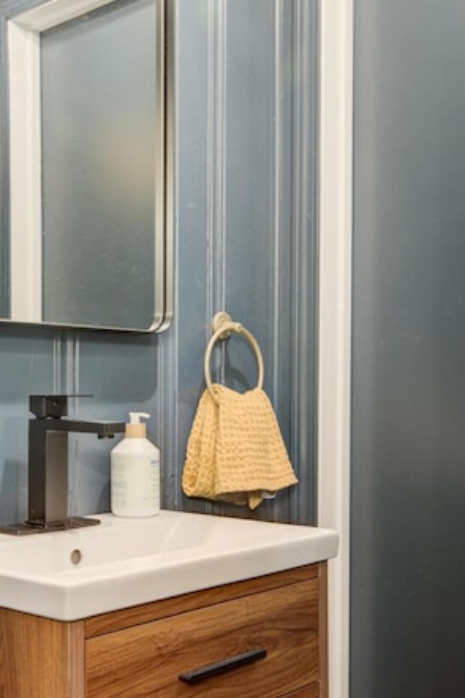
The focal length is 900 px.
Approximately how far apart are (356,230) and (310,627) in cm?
95

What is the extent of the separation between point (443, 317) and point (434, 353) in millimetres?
75

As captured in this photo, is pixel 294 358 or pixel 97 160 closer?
pixel 97 160

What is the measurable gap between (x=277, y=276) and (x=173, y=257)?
357 mm

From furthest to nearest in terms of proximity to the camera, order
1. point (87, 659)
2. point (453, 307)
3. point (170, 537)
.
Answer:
point (453, 307), point (170, 537), point (87, 659)

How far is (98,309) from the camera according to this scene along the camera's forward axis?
1.58 m

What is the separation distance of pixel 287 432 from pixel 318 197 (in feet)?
1.67

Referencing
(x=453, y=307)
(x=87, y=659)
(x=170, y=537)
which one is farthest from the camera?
(x=453, y=307)

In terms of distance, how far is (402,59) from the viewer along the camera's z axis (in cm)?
194

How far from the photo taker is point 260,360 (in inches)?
73.2

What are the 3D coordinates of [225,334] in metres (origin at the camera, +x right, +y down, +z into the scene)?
(-0.02, -0.03, 1.87)

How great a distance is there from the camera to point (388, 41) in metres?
1.96

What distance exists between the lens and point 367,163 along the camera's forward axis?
199 centimetres

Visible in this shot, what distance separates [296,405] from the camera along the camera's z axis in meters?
1.97

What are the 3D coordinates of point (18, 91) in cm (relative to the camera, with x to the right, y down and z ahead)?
(-35, -42, 149)

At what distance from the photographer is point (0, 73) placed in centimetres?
146

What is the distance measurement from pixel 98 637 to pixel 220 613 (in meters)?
0.23

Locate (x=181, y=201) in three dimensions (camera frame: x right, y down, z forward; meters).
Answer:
(-0.10, -0.28, 1.78)

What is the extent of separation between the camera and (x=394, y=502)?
1.90 m

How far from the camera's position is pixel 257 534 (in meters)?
1.40

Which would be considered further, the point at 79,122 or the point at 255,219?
the point at 255,219

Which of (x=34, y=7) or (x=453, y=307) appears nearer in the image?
(x=34, y=7)

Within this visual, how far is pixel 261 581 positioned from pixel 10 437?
47cm
